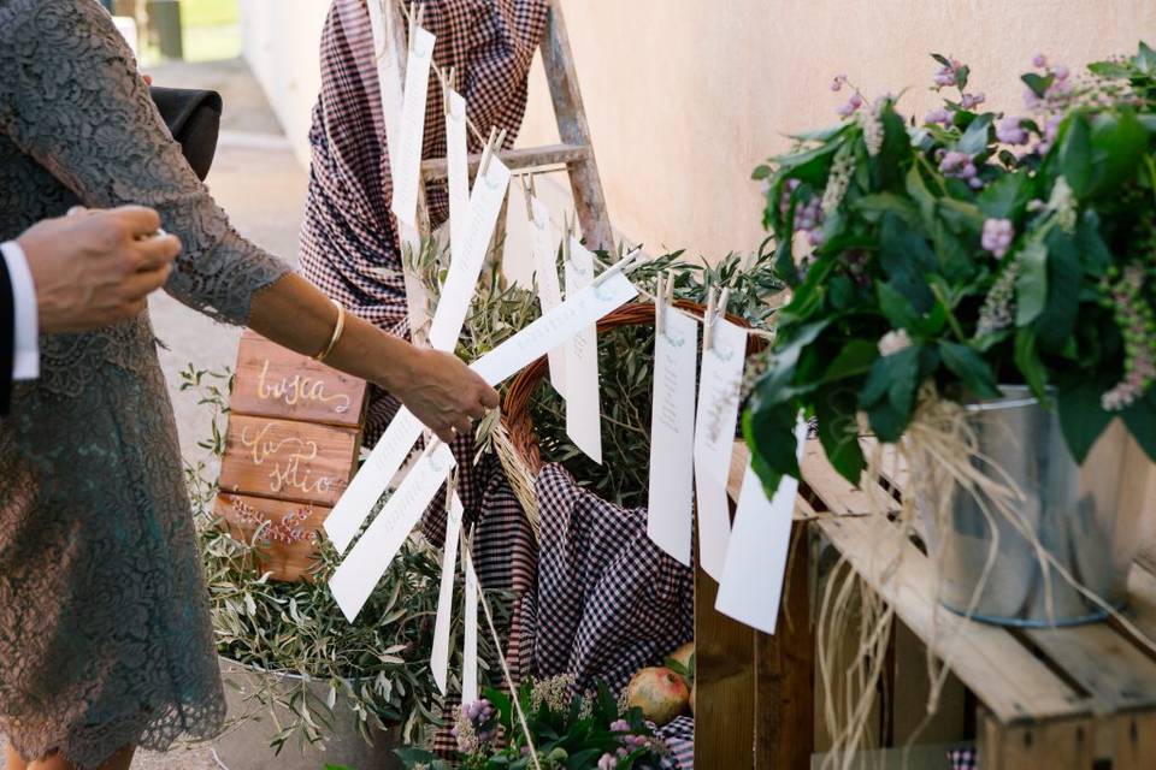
Input: Please report the distance between the lens and the metal bucket at 1049,514.
Output: Maybe 2.00 meters.
Input: Is the breadth of the metal bucket at 1049,514 smaller than 0.4 meters? True or false?
Output: true
Input: Sanity check: how long is the hanging paper card at 491,374 really?
Output: Probably 0.48 meters.
